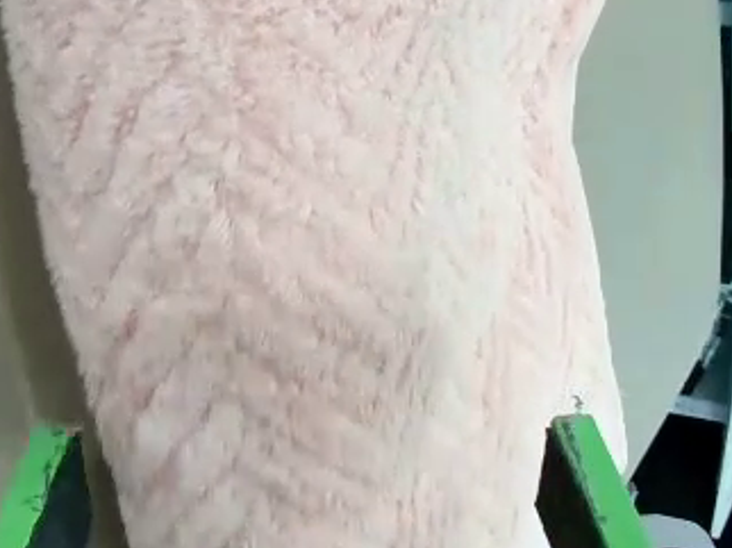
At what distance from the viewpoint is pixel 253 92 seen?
110mm

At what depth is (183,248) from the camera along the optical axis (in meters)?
0.112

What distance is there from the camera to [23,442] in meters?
0.158

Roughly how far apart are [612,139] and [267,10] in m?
0.360

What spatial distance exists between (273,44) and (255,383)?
49 mm

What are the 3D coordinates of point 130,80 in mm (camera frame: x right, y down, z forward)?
(-31, -25, 103)

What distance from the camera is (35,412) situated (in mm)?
160

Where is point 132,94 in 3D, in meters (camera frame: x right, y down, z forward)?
(-0.031, -0.023, 0.104)

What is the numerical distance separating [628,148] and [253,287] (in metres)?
0.388

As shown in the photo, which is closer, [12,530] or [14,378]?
[12,530]

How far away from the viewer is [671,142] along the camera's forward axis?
1.793 feet

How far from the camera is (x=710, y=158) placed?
66.2 centimetres

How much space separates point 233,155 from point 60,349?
7.7cm

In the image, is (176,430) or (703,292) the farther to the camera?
(703,292)

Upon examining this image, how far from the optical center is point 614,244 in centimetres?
45.1

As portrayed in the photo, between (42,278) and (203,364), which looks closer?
(203,364)

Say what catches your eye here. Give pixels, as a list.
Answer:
- towel (321, 226)

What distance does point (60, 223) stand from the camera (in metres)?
0.108
